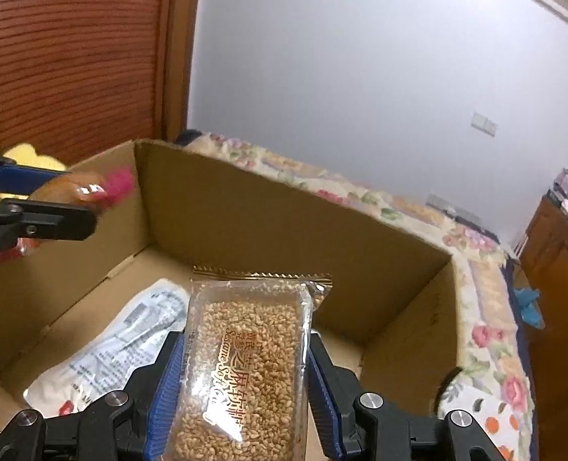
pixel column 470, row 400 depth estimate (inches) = 9.5
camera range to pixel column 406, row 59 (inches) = 59.6
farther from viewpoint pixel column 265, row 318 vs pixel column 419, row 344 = pixel column 419, row 344
